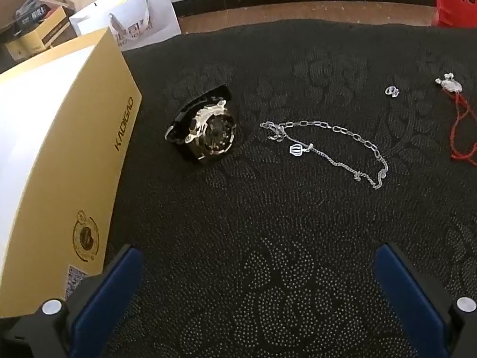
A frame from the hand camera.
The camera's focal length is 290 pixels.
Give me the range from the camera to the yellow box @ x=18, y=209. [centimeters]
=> 12.8 cm
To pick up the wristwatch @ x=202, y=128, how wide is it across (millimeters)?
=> 61 mm
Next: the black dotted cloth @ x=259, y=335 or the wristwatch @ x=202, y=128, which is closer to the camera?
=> The black dotted cloth
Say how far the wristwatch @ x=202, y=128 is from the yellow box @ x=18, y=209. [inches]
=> 6.3 in
